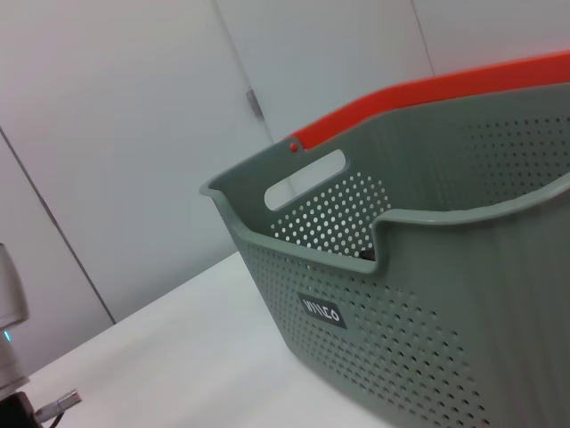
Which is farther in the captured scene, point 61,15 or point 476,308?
point 61,15

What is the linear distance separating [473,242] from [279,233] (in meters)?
0.331

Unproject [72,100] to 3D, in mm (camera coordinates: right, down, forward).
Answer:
(-314, -168, 786)

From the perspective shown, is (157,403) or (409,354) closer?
(409,354)

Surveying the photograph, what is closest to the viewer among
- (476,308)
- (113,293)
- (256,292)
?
(476,308)

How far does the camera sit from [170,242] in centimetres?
88.2

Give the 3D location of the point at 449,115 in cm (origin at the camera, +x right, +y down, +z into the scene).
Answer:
(15.8, -10.1, 54.1)

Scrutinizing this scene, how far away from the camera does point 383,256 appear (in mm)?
291

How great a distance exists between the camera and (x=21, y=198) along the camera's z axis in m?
0.781

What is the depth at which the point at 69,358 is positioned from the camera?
773mm

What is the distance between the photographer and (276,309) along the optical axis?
50.9 cm

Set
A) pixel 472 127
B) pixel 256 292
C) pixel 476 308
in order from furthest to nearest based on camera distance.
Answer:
pixel 256 292 > pixel 472 127 > pixel 476 308

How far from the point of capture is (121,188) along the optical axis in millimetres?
836

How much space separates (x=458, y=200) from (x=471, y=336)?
13.07 inches

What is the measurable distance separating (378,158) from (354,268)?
313 millimetres

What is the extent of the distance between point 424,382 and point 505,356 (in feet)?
0.245

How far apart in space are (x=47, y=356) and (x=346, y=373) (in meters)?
0.587

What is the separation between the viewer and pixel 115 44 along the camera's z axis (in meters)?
0.797

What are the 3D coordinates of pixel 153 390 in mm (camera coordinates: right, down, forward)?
(-150, 190, 597)

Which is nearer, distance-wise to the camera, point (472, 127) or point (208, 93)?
point (472, 127)

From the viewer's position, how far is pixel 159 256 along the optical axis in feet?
2.883

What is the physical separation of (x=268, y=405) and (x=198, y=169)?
0.479 m

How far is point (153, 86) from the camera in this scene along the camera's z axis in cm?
83.0
